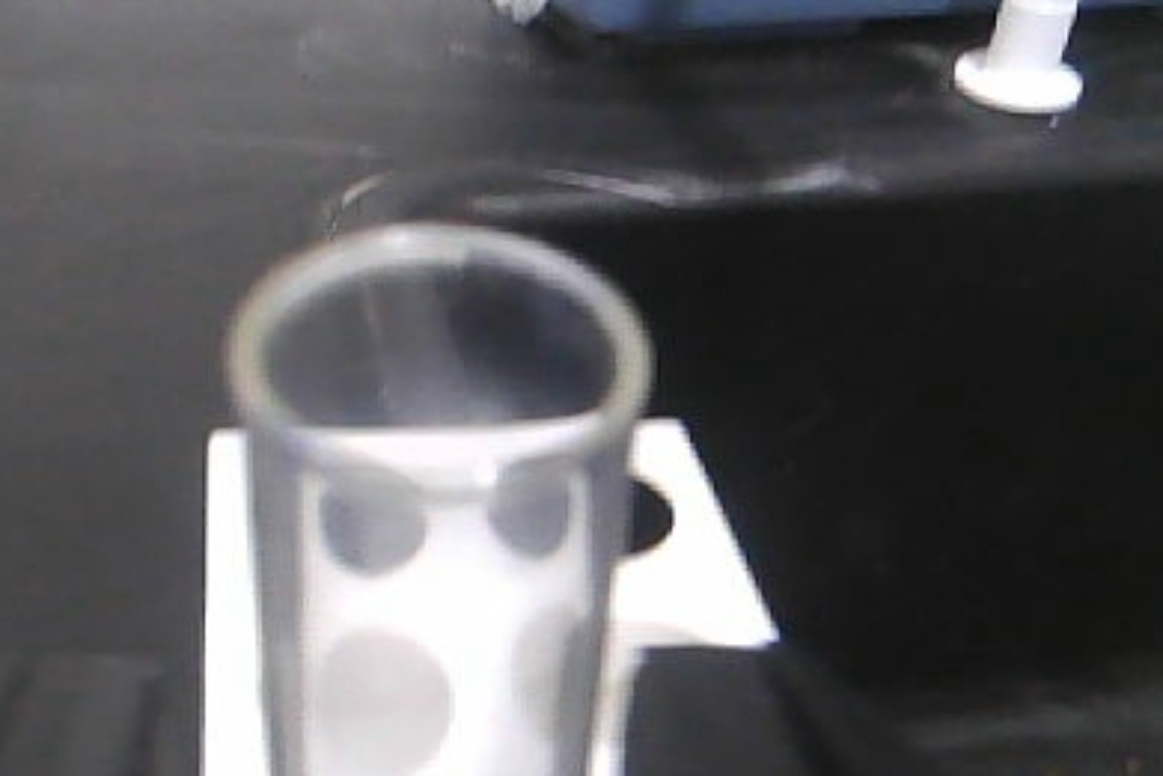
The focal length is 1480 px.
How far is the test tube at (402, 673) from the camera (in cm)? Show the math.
Real size ≈ 2.4 cm
Edges: (263, 673), (599, 673)
Size in pixels = 599 - 263 = 336 px
Distance from the camera = focal length * real size / size in pixels = 1480 * 2.4 / 336 = 10.6 cm
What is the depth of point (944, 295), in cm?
50.5
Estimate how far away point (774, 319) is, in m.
0.496
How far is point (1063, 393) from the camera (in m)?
0.540
